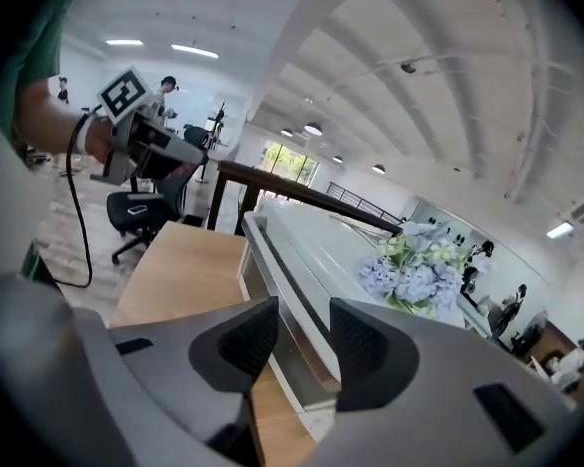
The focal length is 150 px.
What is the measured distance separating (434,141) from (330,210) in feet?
17.23

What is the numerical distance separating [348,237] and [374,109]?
5335mm

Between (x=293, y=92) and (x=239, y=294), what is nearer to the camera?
(x=239, y=294)

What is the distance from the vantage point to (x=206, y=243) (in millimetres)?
499

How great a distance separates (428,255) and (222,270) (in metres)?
0.48

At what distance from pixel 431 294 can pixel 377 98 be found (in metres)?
4.95

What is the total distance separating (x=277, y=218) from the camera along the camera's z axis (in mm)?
257

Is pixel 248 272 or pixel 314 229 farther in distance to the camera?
pixel 248 272

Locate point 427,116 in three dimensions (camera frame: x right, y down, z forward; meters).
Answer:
(3.318, -2.923, 2.262)

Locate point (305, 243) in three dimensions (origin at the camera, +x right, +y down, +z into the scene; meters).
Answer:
(0.018, 0.013, 0.200)

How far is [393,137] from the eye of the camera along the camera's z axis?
425.4 cm

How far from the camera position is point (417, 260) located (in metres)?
0.12

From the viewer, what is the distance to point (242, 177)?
2.047 ft

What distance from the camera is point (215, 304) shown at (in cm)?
33.4

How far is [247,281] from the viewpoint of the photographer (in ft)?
1.21

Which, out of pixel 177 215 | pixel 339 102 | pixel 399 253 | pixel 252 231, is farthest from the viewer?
pixel 339 102

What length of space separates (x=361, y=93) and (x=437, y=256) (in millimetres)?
5014

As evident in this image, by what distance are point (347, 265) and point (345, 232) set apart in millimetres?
131

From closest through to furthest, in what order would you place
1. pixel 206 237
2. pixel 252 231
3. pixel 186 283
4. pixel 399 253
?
pixel 399 253
pixel 252 231
pixel 186 283
pixel 206 237

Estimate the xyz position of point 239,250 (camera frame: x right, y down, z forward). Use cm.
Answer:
(-19.4, 6.3, 54.6)

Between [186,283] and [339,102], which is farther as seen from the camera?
[339,102]

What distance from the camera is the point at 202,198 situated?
7.720 feet

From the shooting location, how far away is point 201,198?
7.676ft
